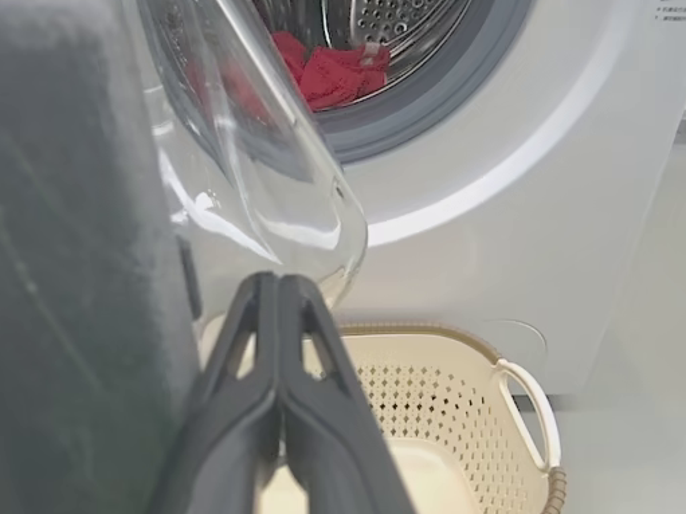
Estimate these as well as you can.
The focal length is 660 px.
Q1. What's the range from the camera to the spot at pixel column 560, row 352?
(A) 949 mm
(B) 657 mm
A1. (B)

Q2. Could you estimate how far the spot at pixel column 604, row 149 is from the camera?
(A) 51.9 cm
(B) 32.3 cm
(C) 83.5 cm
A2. (A)

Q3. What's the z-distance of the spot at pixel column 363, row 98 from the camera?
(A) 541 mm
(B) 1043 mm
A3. (A)

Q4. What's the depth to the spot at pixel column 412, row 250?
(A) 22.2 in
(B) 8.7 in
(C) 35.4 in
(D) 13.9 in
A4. (A)

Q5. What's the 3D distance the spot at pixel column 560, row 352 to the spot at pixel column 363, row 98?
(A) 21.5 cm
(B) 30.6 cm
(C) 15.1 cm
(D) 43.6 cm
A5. (B)

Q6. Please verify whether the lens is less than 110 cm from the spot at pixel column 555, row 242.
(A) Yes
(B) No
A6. (A)

